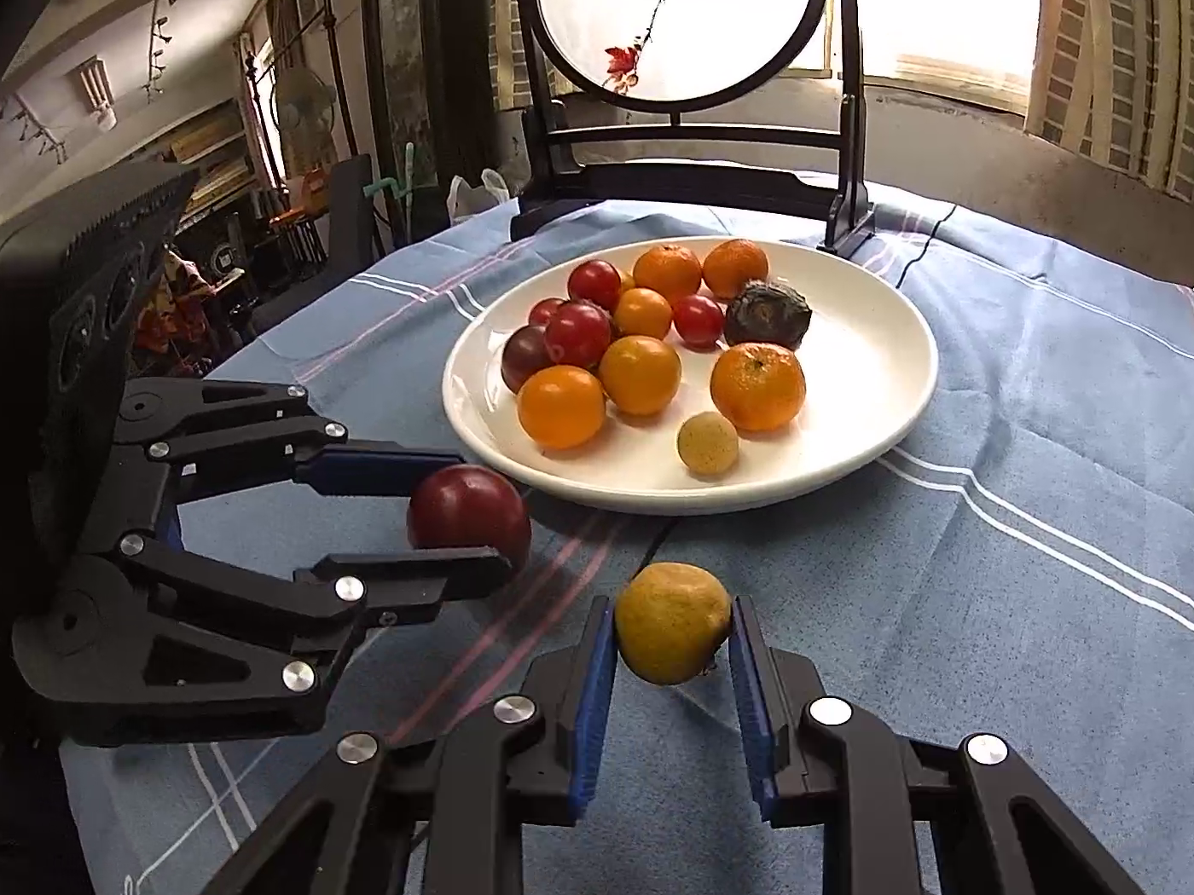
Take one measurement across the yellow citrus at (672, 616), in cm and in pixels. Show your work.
Physical size ≈ 2.8 cm
Edge pixels: (672, 562), (672, 685)
Apparent size = 685 - 562 = 123 px
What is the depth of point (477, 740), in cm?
6.9
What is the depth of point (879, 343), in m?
0.27
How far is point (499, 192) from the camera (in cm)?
113.4
